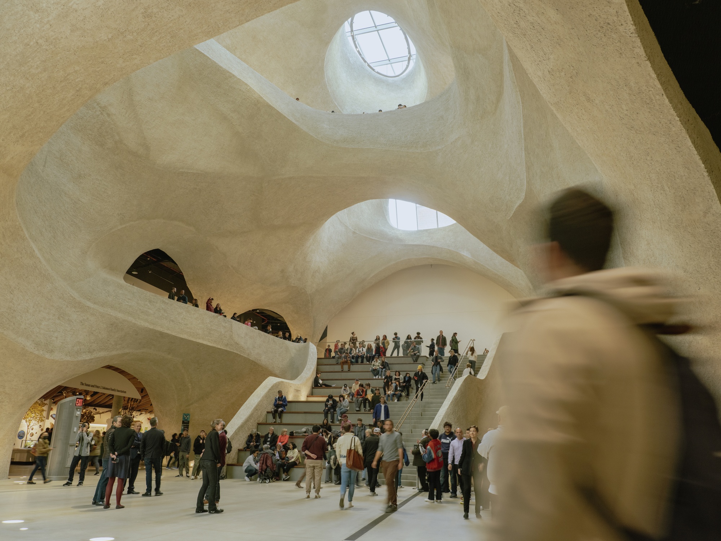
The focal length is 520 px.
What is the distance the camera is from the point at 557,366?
2.60ft

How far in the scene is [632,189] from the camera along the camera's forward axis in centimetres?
533

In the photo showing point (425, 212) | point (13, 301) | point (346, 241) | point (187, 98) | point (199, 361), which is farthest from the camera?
point (425, 212)

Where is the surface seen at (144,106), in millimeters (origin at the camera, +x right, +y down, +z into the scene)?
(-6081, -4600, 14586)

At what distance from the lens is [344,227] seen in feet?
91.4

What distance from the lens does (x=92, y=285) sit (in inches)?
593

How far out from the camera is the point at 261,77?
16.1 metres

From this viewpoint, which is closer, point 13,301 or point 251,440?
point 13,301

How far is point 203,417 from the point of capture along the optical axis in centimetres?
2069

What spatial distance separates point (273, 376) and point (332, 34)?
15048 millimetres

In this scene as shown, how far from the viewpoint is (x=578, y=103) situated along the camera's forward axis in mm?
4836

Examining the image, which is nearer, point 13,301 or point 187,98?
point 13,301

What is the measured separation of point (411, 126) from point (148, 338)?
10.8 meters

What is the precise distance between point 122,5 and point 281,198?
1245 centimetres

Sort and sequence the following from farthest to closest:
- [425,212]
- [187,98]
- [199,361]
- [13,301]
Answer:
[425,212] → [199,361] → [187,98] → [13,301]

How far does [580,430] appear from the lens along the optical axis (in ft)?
2.50

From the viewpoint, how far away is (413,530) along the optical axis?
6621 millimetres

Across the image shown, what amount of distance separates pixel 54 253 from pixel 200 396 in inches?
336

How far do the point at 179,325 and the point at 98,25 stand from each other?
36.7 ft

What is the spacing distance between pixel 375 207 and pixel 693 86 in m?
27.0

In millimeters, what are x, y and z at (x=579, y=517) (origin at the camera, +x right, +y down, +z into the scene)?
(313, 354, 743)

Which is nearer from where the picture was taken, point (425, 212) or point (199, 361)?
point (199, 361)

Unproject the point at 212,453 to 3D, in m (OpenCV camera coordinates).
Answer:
(-2.34, 2.89, 8.20)
